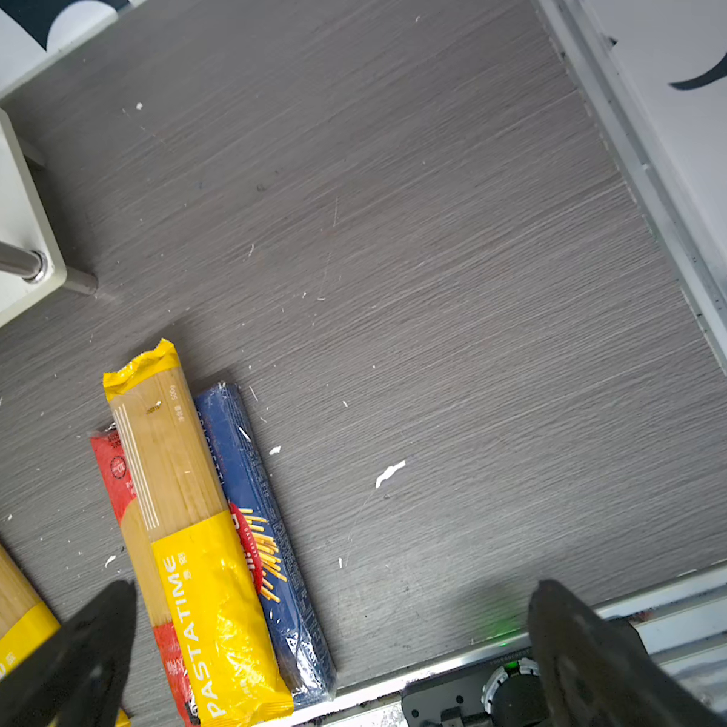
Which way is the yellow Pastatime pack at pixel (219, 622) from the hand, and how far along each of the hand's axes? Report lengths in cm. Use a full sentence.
The displacement from the fingertips to the yellow Pastatime pack at pixel (219, 622) in the end-effector frame is 10.7 centimetres left, 24.3 centimetres down and 15.2 centimetres forward.
